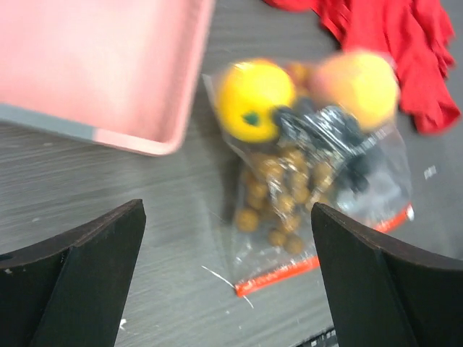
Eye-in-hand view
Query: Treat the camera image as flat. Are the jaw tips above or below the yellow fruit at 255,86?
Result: Below.
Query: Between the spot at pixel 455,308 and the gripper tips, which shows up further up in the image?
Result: The gripper tips.
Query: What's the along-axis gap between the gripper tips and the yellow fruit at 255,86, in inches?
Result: 5.3 in.
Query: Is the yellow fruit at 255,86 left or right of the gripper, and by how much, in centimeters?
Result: 2.2 cm to the right.
